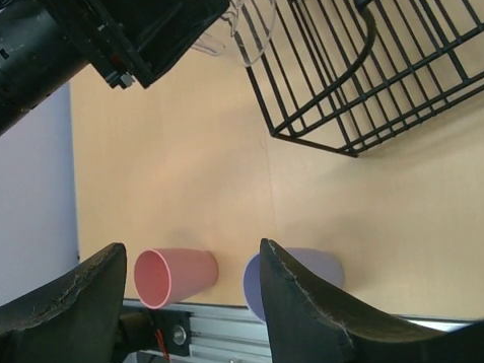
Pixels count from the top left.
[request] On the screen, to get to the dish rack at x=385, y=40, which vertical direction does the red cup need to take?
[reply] up
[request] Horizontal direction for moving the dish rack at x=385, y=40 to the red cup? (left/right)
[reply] left
